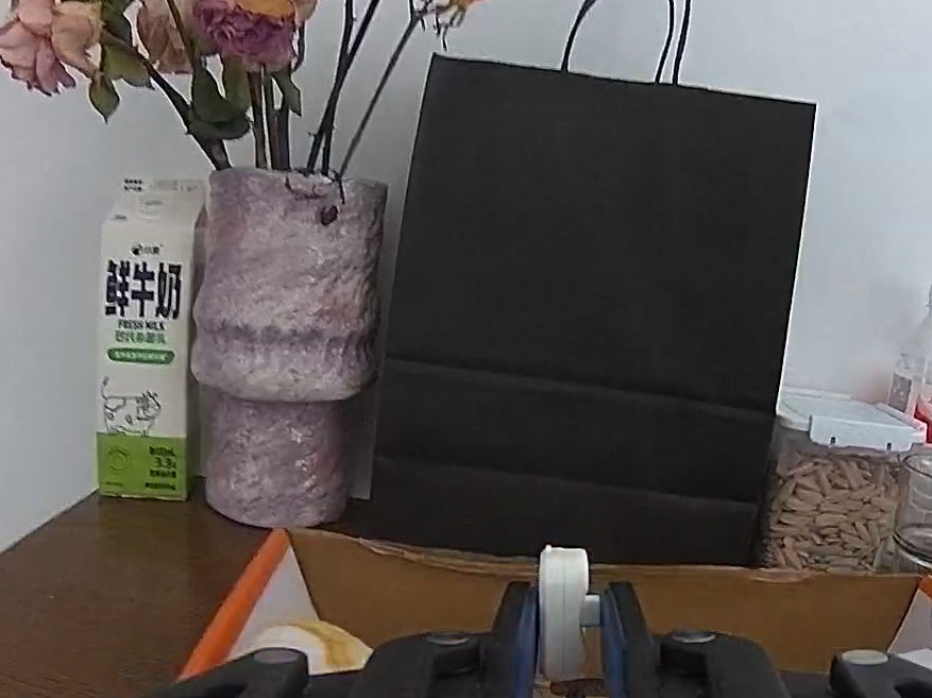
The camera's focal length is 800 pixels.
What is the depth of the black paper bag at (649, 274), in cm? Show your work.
Actual span: about 24.7 cm
Opposite edges: (400, 241), (791, 293)
Span in pixels = sqrt((791 - 400)^2 + (293 - 241)^2) = 394 px
Depth = focal length * actual span / span in pixels = 800 * 24.7 / 394 = 50.2 cm
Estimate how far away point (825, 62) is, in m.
0.56
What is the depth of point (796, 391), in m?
0.60
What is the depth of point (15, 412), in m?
0.60
